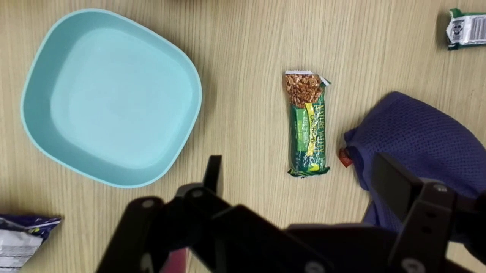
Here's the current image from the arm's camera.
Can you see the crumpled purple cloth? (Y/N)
Y
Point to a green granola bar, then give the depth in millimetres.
307,129, 342 mm
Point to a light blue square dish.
117,98
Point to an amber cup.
I don't see the amber cup anywhere in the frame.
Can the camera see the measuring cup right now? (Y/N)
N
